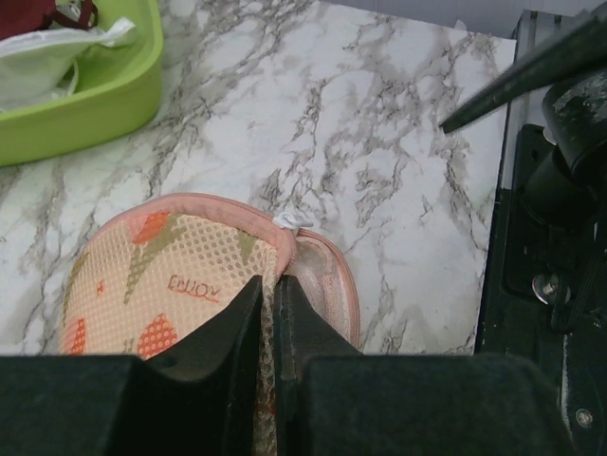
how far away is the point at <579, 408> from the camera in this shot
29.8 cm
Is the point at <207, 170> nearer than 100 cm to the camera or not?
yep
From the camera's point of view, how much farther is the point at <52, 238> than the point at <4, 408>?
33.2 cm
